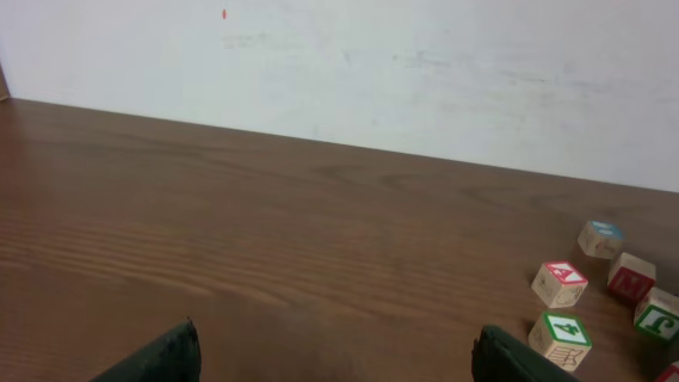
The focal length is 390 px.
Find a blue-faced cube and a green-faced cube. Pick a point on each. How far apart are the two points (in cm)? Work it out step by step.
Blue-faced cube: pixel (602, 238), depth ≈ 41.9 cm
Green-faced cube: pixel (662, 312), depth ≈ 32.9 cm
Gap in the image plane ≈ 5.7 cm
Depth gap = 41.9 - 32.9 = 9.0 cm
Straight-line distance = sqrt(gap in the image plane^2 + depth gap^2) = sqrt(5.7^2 + 9.0^2) = 10.7 cm
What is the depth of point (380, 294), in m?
0.347
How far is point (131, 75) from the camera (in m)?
0.583
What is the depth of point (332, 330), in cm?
30.7
